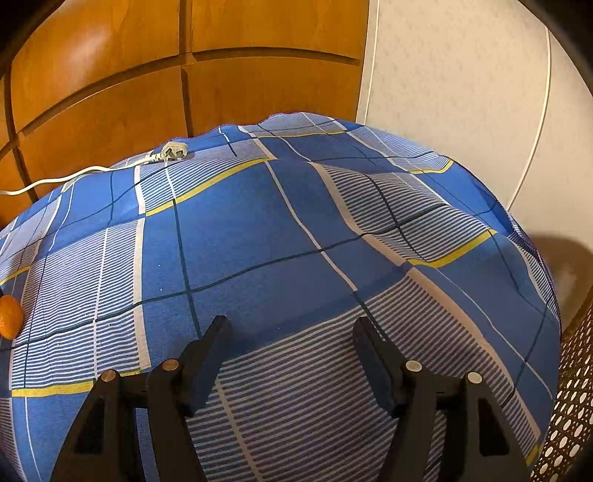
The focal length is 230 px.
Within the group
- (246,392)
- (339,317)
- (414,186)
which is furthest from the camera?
(414,186)

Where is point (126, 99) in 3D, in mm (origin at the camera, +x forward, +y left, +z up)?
(237, 282, 271)

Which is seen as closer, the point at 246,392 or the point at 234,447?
the point at 234,447

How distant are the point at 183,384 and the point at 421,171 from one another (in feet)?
1.218

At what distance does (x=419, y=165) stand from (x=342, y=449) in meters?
0.380

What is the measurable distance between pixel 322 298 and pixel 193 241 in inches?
4.14

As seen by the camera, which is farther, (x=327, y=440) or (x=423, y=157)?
(x=423, y=157)

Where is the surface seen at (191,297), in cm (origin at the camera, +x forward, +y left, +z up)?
(13.0, 6.2, -2.4)

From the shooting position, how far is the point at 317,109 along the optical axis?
0.432m

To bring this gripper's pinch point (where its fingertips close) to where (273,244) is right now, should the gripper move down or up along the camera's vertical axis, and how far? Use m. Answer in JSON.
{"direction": "up", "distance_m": 0.047}

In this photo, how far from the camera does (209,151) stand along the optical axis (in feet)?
0.947

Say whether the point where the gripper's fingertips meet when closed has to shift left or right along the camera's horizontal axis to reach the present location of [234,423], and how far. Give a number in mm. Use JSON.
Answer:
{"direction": "left", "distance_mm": 27}

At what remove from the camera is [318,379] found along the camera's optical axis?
101 millimetres

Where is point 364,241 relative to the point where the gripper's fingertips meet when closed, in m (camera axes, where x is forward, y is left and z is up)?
(0.041, -0.055, 0.050)

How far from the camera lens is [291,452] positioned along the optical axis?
75 mm

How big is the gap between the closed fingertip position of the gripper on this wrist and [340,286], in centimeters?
3.8

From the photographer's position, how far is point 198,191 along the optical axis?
0.196m

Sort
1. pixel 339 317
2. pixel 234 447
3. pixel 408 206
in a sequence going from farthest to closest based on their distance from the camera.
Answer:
pixel 408 206 → pixel 339 317 → pixel 234 447

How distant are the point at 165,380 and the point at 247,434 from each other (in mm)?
48

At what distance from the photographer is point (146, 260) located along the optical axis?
5.82 inches

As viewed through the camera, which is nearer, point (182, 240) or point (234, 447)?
point (234, 447)

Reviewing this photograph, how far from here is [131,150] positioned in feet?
1.005

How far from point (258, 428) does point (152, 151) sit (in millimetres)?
422

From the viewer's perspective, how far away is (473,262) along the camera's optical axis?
0.153 meters

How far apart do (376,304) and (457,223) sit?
4.82 inches

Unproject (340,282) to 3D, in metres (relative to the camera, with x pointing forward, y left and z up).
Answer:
(0.144, -0.031, -0.015)

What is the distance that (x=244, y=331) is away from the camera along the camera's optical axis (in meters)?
0.118
